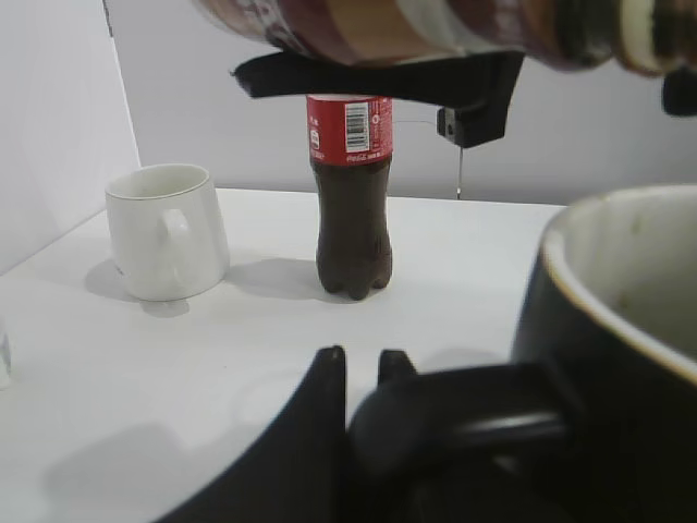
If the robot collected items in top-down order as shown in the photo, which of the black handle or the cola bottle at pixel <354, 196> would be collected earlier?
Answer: The cola bottle.
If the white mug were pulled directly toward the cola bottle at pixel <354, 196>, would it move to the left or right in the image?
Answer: Right.
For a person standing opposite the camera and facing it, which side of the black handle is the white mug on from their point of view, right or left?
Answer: Right.
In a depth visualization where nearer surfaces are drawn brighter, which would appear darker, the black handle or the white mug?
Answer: The white mug.
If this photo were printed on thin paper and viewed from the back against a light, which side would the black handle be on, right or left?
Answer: Left.
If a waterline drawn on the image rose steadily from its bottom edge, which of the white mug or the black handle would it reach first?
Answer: The black handle.
